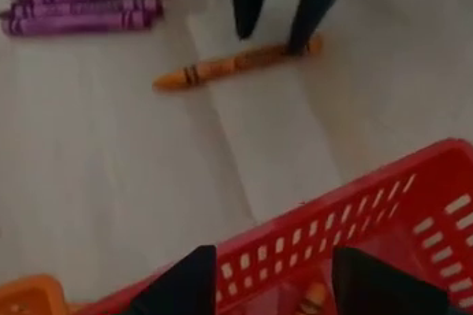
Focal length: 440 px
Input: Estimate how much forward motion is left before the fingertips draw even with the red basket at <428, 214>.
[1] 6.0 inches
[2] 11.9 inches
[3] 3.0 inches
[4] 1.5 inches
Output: 3
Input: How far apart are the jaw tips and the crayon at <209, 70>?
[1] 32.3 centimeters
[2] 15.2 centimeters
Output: 2
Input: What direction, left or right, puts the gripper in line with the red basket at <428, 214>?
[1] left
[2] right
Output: 2
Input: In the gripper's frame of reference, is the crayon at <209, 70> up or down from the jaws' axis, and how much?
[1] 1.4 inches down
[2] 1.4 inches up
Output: 2
